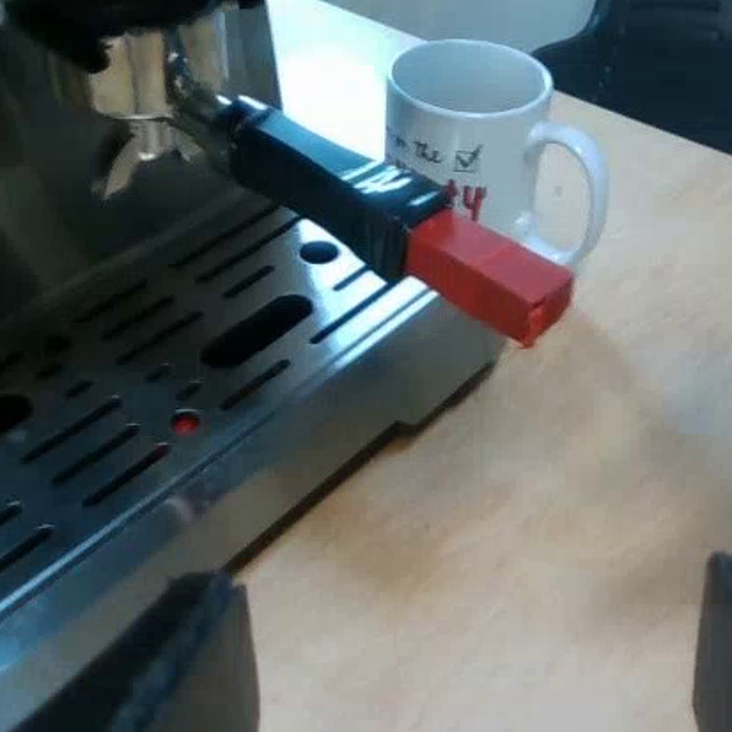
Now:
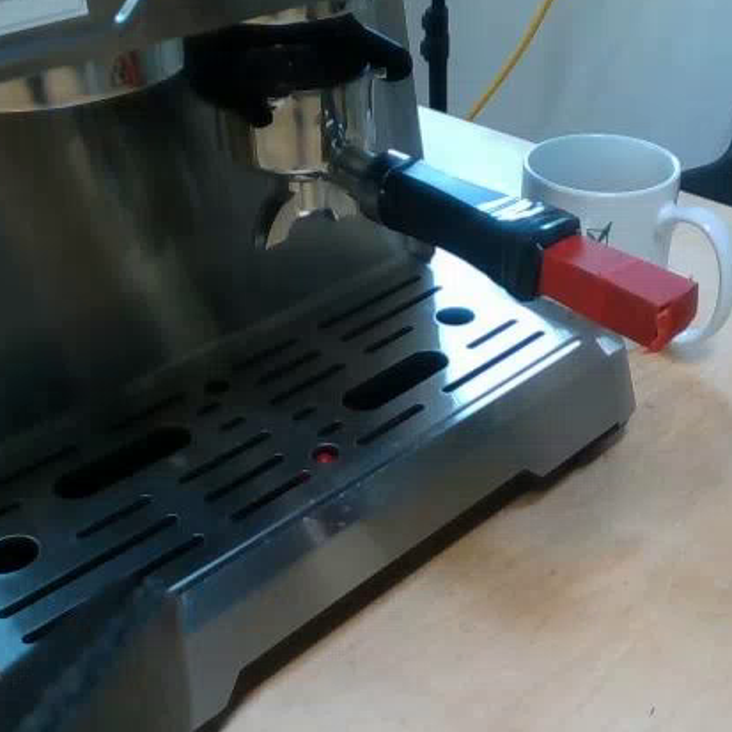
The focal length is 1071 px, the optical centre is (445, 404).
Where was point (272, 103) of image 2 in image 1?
[107, 42]
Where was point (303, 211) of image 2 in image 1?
[147, 154]
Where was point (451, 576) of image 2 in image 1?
[323, 535]
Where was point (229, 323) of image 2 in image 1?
[68, 267]
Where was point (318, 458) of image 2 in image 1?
[177, 427]
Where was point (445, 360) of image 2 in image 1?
[310, 306]
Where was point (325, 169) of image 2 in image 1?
[169, 114]
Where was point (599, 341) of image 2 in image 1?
hidden
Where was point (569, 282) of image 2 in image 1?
[438, 267]
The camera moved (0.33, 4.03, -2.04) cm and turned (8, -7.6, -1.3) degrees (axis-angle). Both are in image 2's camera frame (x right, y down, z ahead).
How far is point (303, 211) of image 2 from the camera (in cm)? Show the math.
Match in image 1: (147, 154)
Lens distortion: small
Without the rotation = (147, 154) rotated by (-8, 7.6, 1.3) degrees = (304, 308)
Shift in y = 308 - 211 = 97 px
Pixels from centre = 308 - 404 = -96 px
Depth = (focal length × move down - pixels from centre × move ahead) / shift = (1071 × 4.03 - (-96) × (-2.04)) / 97 = (4316.13 - 195.84) / 97 = 4120.29 / 97 = 42.5 cm
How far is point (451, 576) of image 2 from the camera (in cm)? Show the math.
Match in image 1: (323, 535)
Lens distortion: small
Without the rotation = (323, 535) rotated by (-8, 7.6, 1.3) degrees = (460, 688)
Shift in y = 688 - 576 = 112 px
Pixels from centre = 688 - 404 = 284 px
Depth = (focal length × move down - pixels from centre × move ahead) / shift = (1071 × 4.03 - 284 × (-2.04)) / 112 = (4316.13 - (-579.36)) / 112 = 4895.49 / 112 = 43.7 cm
